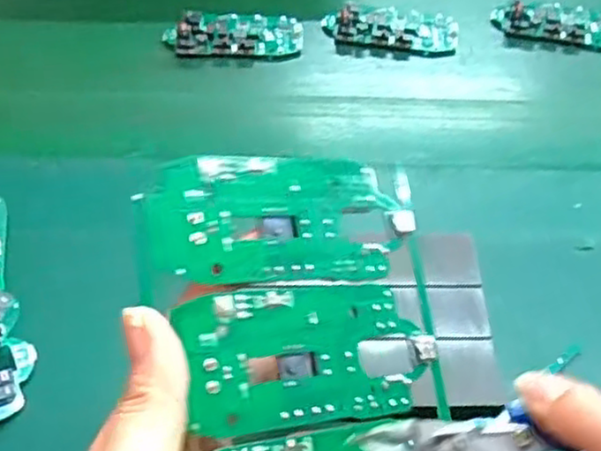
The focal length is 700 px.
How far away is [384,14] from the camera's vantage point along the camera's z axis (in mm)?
513

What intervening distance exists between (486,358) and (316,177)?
0.141 meters

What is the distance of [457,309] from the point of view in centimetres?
35.3

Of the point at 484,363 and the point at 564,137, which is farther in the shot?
the point at 564,137

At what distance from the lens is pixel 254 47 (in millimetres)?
490

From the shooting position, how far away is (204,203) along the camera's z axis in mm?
238

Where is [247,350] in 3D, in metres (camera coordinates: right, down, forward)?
(-0.017, 0.041, 0.232)

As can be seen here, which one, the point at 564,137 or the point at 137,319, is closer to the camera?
the point at 137,319

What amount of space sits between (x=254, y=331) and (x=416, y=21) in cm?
34.8

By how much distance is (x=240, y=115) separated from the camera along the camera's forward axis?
0.456 metres

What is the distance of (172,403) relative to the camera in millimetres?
198

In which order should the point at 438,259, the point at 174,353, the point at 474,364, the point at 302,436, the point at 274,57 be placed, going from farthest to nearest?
the point at 274,57 → the point at 438,259 → the point at 474,364 → the point at 302,436 → the point at 174,353

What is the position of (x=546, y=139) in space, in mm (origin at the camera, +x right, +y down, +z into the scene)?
(158, -55, 445)

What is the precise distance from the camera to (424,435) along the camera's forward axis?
0.204 metres

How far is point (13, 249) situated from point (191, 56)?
188mm

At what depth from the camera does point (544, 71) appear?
0.502 meters

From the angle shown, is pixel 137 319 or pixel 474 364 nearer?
pixel 137 319

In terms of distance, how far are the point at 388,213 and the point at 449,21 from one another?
0.291 metres

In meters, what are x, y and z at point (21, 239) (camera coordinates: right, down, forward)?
(-0.151, 0.008, 0.384)

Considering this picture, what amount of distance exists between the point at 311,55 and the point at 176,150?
127 mm

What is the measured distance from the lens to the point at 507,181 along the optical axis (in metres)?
0.411

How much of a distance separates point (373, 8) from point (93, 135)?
0.225 meters

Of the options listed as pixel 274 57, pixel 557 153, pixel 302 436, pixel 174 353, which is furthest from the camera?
pixel 274 57
